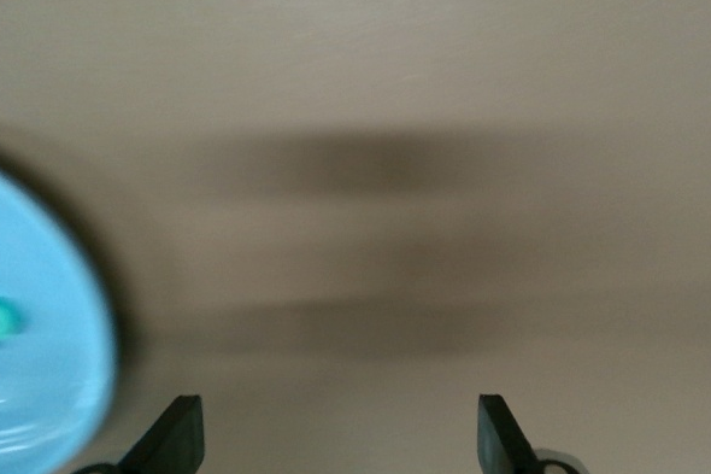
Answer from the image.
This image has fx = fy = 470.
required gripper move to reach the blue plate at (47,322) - left: 15 centimeters / up: 1 centimeter / forward: 7 centimeters
